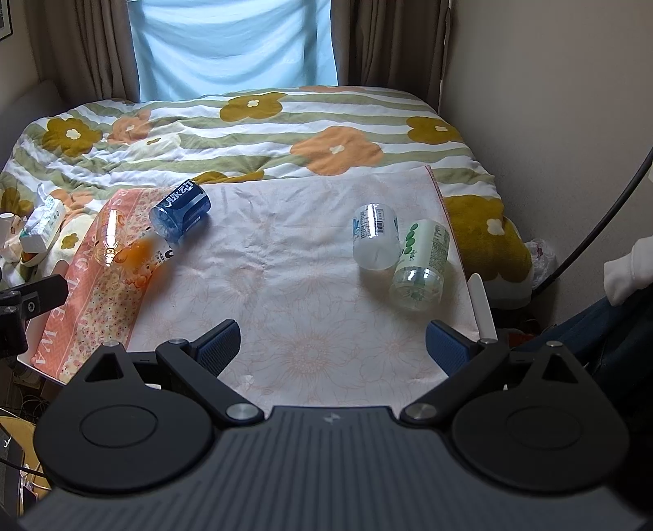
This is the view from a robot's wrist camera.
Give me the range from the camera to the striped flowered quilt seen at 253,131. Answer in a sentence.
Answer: The camera is 1004 millimeters from the striped flowered quilt seen at 253,131.
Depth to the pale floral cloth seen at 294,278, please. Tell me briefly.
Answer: Roughly 399 millimeters from the viewpoint.
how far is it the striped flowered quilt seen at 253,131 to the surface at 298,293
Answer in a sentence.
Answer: They're about 815 millimeters apart.
